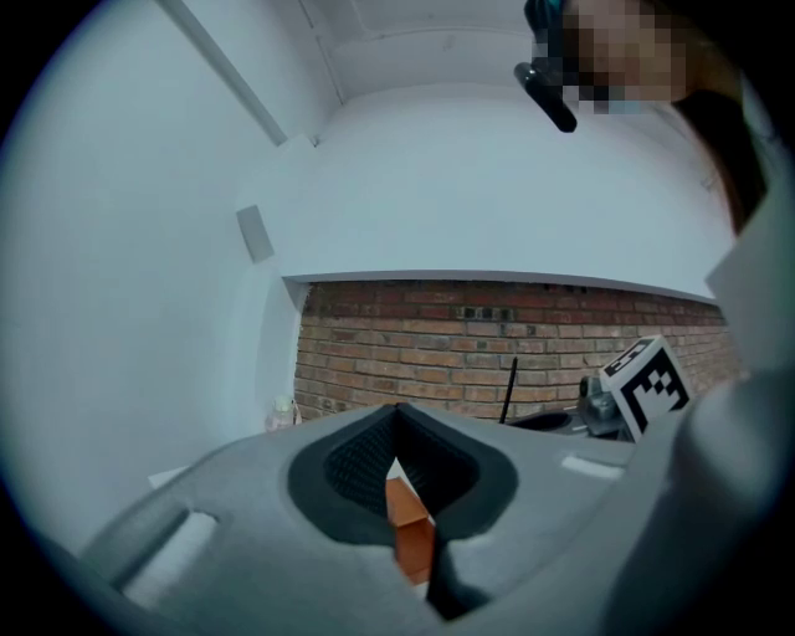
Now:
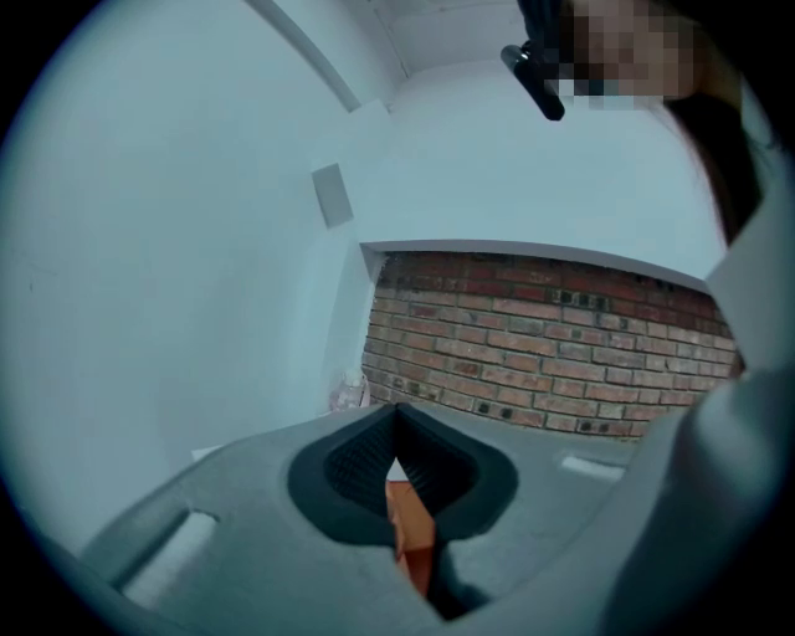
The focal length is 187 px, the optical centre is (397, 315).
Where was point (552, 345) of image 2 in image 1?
[459, 357]
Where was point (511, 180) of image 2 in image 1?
[412, 212]
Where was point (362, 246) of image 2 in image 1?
[284, 279]
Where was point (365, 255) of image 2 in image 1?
[289, 287]
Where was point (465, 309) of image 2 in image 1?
[379, 332]
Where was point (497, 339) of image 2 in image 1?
[408, 356]
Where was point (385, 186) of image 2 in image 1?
[305, 221]
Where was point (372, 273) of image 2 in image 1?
[297, 303]
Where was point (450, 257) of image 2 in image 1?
[365, 285]
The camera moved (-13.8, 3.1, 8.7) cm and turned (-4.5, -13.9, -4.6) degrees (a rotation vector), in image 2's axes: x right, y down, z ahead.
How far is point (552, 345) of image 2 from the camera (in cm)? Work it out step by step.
Same point in image 1: (459, 357)
Lens distortion: too large to triangulate
Depth ≈ 50.6 cm
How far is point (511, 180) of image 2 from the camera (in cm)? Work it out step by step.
Same point in image 1: (412, 212)
Lens distortion: too large to triangulate
Depth ≈ 48.5 cm
